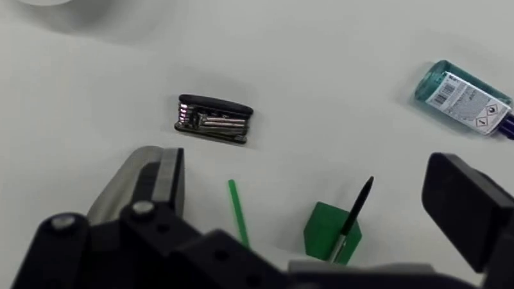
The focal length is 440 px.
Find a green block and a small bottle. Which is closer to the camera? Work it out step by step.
Green block: pixel (321, 230), depth ~ 51.1 cm
Small bottle: pixel (450, 91), depth ~ 45.7 cm
Depths: 45.7 < 51.1
Closer: small bottle
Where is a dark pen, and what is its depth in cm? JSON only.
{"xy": [367, 185], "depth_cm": 48.0}
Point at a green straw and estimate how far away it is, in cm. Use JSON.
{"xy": [233, 189], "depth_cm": 56.3}
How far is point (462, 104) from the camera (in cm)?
46.0
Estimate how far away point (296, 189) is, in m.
0.554
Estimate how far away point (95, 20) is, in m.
0.520
